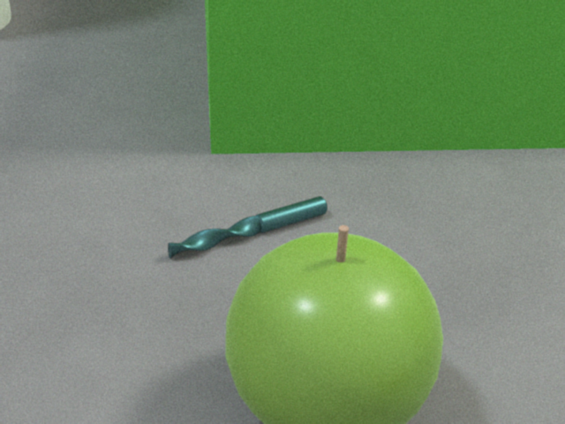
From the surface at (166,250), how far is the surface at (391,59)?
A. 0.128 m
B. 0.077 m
A
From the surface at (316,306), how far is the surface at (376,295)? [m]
0.016 m
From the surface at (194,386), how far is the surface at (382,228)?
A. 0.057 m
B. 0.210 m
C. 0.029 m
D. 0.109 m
D
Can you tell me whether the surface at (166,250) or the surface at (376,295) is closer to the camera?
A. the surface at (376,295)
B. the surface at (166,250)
A
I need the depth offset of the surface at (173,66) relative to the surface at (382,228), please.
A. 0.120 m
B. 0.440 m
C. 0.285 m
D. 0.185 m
A
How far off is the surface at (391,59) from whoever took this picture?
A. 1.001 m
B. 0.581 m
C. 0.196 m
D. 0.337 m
D
